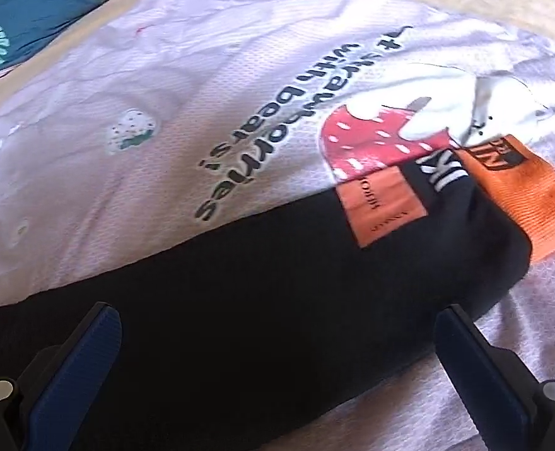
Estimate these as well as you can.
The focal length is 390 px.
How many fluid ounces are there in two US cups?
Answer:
Two US cups hold 16 US fluid ounces.
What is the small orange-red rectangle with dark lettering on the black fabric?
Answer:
It looks like a label or patch attached to the fabric.
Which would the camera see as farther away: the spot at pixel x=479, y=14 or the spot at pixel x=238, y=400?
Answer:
spot at pixel x=479, y=14
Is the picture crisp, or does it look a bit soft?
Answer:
It looks a bit soft and grainy, though the larger printed letters can still be made out.
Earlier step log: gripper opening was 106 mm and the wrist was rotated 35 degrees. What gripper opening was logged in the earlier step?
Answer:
The logged gripper opening was 106 mm.
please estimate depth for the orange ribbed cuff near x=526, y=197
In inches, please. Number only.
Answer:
6.8
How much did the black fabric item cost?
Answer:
I can't tell what it cost from a photo.
